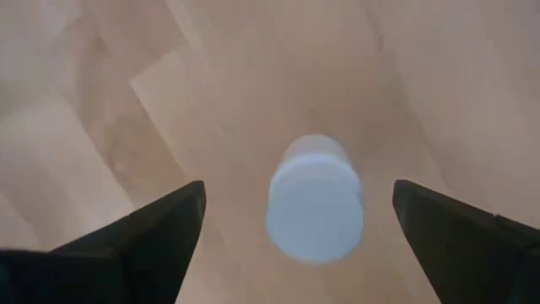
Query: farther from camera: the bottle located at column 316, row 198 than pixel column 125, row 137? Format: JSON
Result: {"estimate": false}
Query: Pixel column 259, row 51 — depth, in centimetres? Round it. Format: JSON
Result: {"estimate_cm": 16}
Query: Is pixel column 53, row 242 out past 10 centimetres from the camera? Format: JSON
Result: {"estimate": true}
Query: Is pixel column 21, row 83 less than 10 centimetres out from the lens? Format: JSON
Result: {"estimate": false}
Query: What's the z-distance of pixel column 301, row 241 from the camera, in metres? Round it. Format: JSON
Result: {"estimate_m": 0.10}
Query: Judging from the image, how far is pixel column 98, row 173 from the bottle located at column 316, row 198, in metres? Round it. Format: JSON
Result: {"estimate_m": 0.17}
